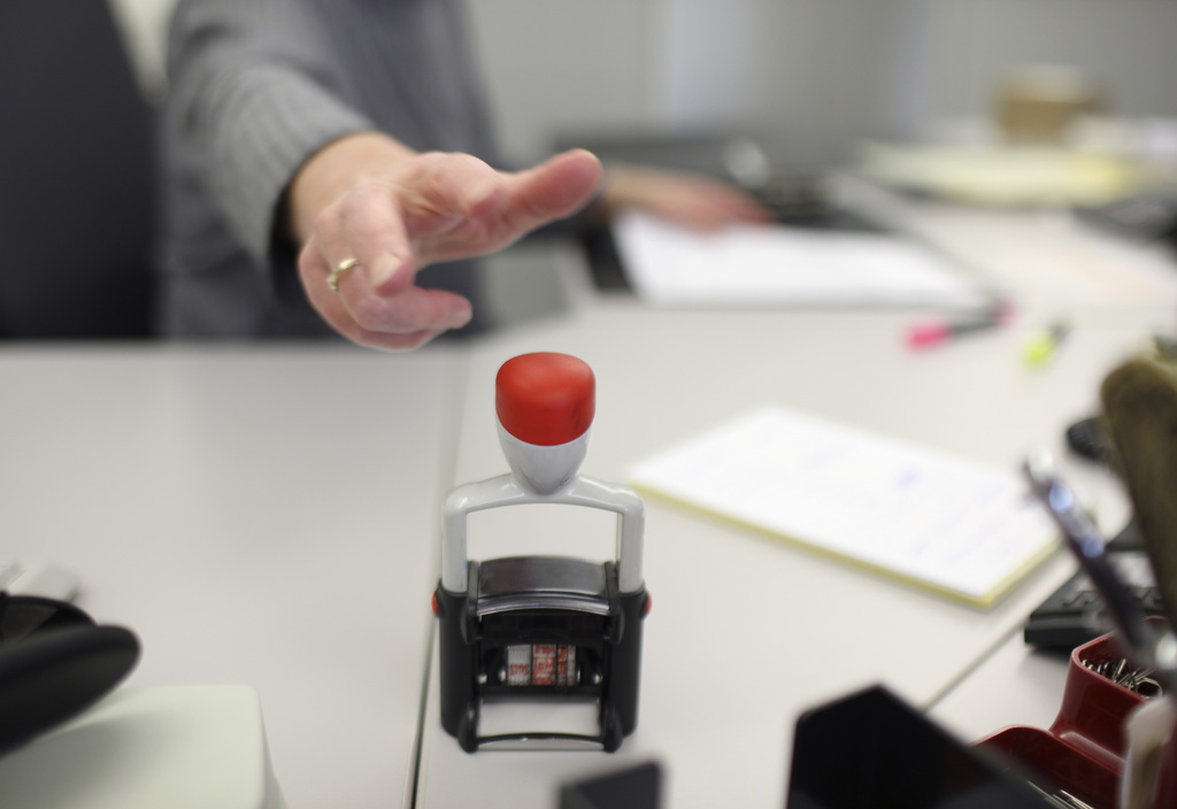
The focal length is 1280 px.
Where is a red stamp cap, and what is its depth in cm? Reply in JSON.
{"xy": [545, 398], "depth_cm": 44.7}
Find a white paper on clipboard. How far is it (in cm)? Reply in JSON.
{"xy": [786, 268], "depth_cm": 102.7}
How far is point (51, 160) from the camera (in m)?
0.996
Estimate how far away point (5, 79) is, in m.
0.944
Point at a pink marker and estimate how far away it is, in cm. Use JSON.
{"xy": [956, 326], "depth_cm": 87.3}
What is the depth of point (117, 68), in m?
1.088
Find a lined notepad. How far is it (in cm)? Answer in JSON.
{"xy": [862, 499], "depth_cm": 64.2}
